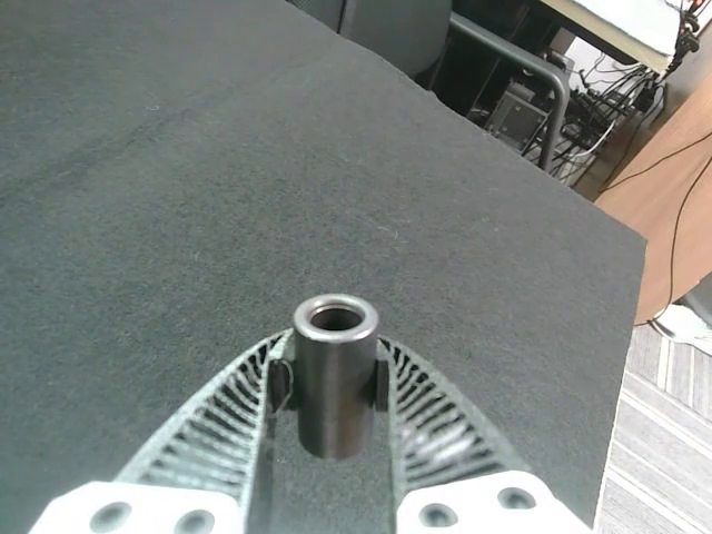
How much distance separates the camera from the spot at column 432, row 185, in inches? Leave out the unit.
13.3
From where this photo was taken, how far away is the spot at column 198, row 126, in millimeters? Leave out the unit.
298
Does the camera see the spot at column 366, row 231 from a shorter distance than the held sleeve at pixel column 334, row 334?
No
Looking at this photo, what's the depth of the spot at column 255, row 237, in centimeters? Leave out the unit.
26.0
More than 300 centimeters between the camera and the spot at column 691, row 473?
No
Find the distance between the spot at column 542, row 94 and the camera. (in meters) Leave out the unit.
1.462
